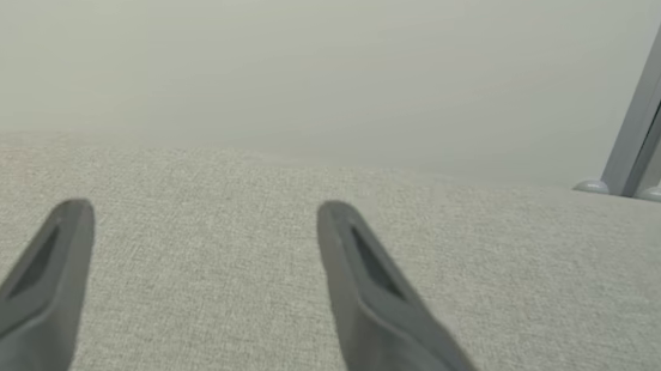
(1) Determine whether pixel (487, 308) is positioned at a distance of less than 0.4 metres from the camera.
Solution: Yep
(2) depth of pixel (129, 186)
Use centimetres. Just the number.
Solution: 37.6
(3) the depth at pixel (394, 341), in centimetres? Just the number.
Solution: 7.7
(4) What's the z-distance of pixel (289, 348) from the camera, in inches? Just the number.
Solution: 10.2
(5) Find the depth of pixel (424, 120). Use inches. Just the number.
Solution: 29.1
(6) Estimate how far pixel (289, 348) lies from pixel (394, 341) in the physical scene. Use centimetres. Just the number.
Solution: 19.1
